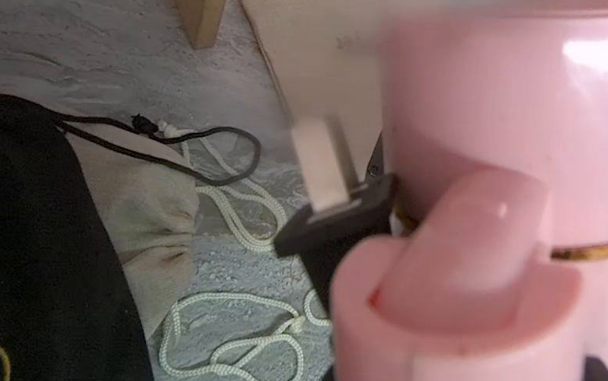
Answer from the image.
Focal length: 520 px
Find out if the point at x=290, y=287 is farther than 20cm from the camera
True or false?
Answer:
True
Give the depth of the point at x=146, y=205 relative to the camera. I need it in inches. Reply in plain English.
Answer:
Relative to the camera, the point at x=146, y=205 sits at a depth of 12.6in.
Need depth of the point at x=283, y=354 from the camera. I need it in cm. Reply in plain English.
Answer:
The camera sees the point at x=283, y=354 at a depth of 37.1cm.
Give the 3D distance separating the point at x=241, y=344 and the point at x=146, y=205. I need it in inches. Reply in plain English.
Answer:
The point at x=146, y=205 lies at a distance from the point at x=241, y=344 of about 4.1in.
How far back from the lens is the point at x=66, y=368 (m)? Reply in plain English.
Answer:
The point at x=66, y=368 is at a depth of 0.258m.
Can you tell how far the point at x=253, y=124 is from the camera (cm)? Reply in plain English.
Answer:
The camera is separated from the point at x=253, y=124 by 41.1cm.
